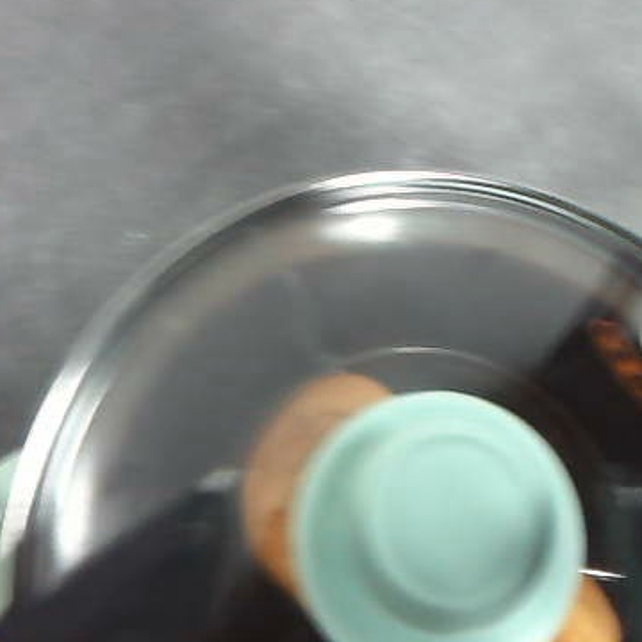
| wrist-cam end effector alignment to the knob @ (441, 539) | Right 0.2 centimeters; down 0.3 centimeters |
